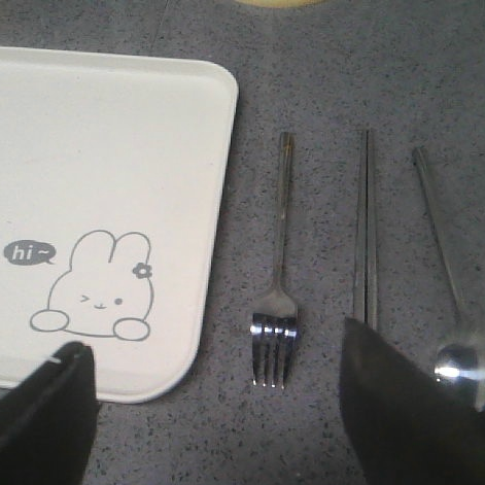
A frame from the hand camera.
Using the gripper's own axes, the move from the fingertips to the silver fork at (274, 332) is 0.030 m right, 0.074 m down and 0.140 m forward.
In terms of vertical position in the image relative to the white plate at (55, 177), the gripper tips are further down.
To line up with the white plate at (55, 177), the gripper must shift left.
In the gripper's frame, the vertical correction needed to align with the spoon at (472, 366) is 0.085 m down.
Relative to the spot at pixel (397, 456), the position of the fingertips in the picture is higher.
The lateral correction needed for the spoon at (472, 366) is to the right.
